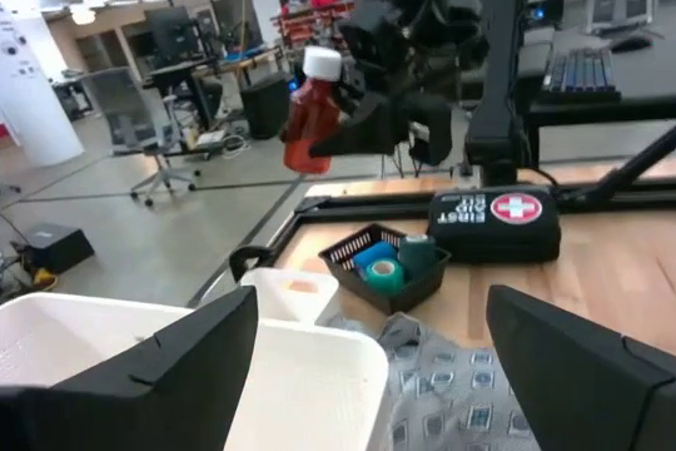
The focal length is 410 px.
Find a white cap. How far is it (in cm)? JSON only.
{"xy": [322, 58], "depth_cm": 31.3}
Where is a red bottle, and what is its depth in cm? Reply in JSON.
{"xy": [313, 123], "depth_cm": 33.5}
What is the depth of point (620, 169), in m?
0.583
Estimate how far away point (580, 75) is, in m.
0.934
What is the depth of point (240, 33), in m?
4.687
